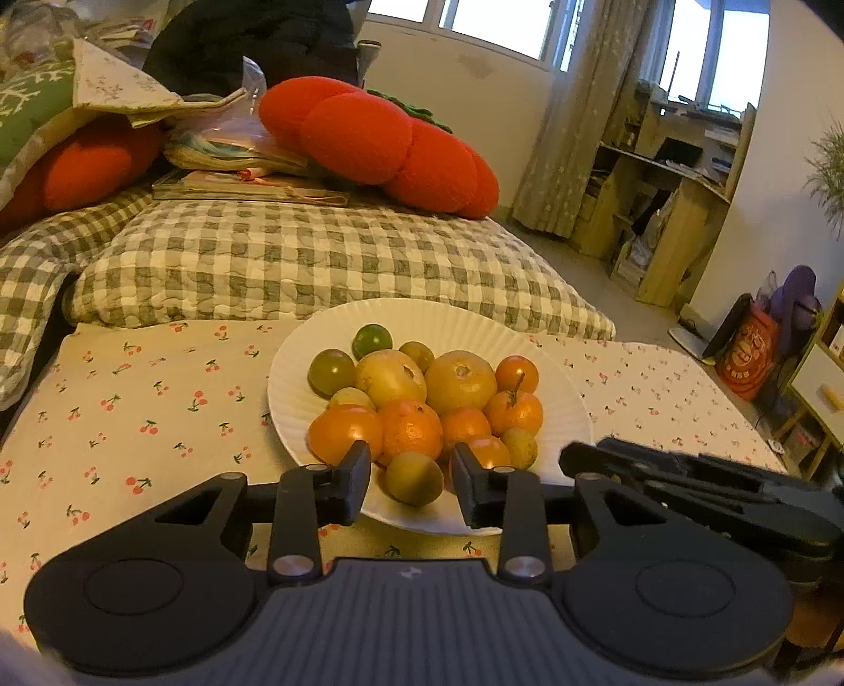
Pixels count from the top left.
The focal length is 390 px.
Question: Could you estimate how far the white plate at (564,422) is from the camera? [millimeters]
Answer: It's 249 millimeters away.

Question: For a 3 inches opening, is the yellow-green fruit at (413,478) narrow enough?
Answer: yes

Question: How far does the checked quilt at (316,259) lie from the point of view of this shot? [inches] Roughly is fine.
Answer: That's 13 inches.

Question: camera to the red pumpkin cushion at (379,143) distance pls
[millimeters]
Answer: Depth: 386 millimeters.

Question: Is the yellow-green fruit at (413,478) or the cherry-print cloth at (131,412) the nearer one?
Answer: The yellow-green fruit is closest.

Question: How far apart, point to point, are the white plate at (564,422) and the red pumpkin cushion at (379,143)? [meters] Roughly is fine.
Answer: The distance is about 0.34 meters.

